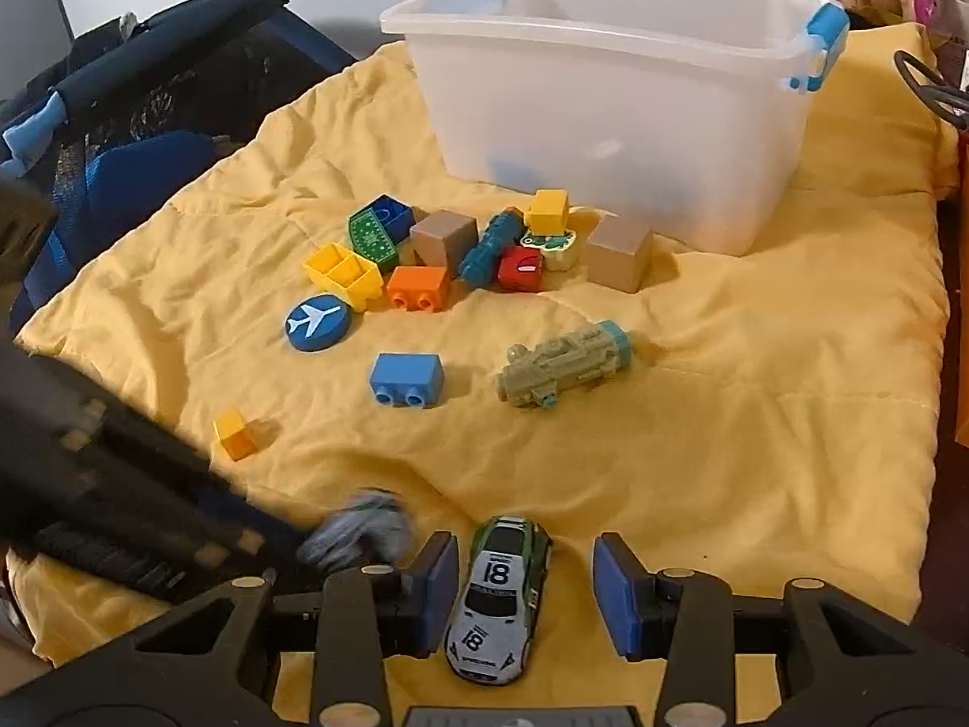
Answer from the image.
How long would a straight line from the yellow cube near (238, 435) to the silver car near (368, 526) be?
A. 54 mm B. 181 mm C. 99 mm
C
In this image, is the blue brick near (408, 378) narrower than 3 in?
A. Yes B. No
A
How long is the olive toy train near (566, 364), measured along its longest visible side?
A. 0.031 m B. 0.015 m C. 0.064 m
C
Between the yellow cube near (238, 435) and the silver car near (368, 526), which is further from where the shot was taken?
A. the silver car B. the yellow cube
B
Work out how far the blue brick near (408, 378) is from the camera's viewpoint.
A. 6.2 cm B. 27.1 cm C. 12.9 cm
B
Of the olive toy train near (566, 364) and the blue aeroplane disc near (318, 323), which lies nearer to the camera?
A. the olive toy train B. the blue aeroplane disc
A
